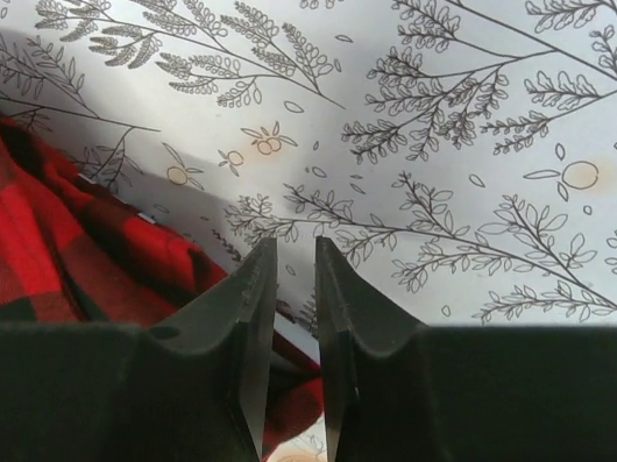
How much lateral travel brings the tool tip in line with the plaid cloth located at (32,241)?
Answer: Best guess: 7.9 cm to the left.
